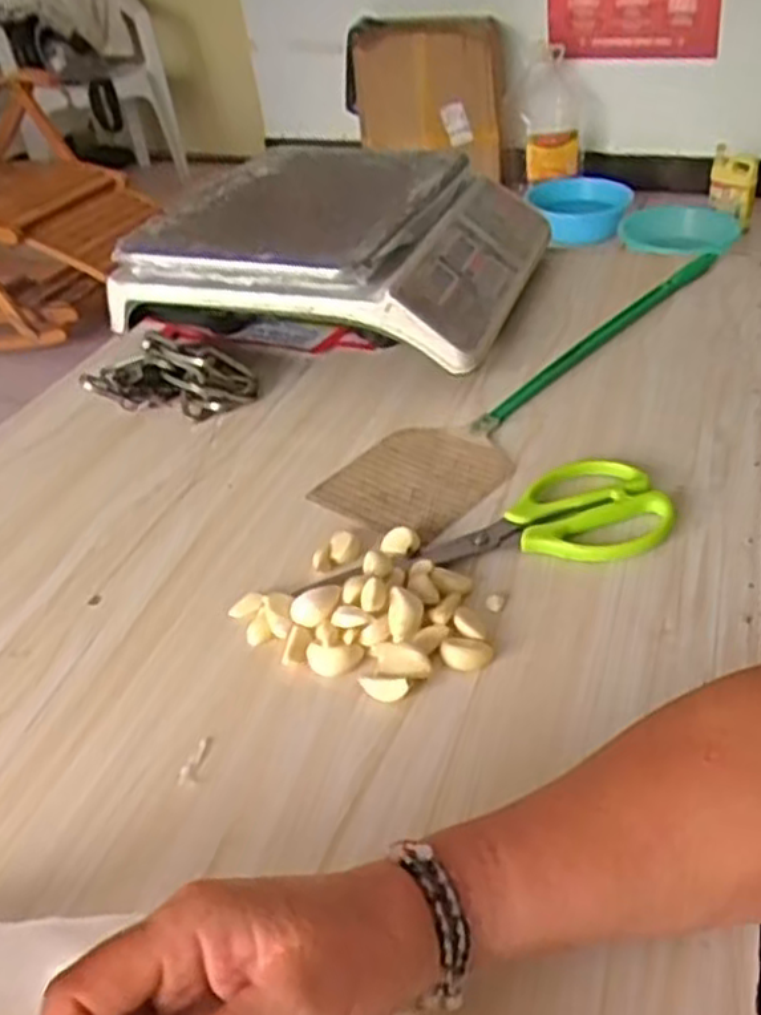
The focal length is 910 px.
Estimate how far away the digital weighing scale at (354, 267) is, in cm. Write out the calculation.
Endpoints: (126, 234), (526, 284)
Actual size ≈ 39.1 cm
Size in the image = √((526 - 126)² + (284 - 234)²) = 403 px
Depth = focal length · actual size / size in the image = 910 · 39.1 / 403 = 88.3 cm
